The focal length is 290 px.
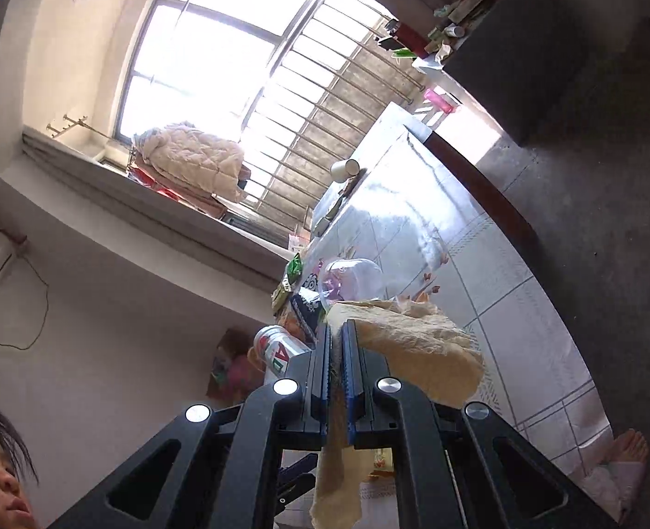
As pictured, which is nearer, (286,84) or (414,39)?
(414,39)

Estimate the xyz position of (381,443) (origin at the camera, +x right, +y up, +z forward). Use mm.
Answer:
(15, -49, 65)

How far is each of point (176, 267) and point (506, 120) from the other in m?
1.63

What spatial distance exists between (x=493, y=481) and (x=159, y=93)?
2.97 m

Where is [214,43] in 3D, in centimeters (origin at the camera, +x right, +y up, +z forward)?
(-93.5, 181.5, 169.5)

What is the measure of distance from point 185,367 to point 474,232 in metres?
1.90

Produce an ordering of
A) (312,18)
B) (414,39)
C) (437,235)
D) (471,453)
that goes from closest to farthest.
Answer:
(471,453), (437,235), (414,39), (312,18)

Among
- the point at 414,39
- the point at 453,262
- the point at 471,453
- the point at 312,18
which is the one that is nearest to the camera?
the point at 471,453

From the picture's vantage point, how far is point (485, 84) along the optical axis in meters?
0.67

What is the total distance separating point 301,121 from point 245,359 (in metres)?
1.82

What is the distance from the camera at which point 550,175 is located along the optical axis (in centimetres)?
64.2

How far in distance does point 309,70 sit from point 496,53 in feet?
5.27

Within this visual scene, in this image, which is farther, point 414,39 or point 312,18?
point 312,18

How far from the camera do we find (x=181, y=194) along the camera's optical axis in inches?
72.81

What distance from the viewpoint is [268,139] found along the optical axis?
2.22 m

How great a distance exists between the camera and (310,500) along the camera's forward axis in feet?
0.92

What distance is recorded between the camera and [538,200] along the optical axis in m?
0.67

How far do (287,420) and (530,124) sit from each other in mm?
1132

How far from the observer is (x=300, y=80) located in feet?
6.13

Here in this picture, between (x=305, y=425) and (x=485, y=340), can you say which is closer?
(x=305, y=425)

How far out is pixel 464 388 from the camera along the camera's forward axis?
0.12 meters

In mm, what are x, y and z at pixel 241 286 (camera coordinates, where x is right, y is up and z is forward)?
(-470, -121, 1561)

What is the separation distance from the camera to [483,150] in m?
0.98
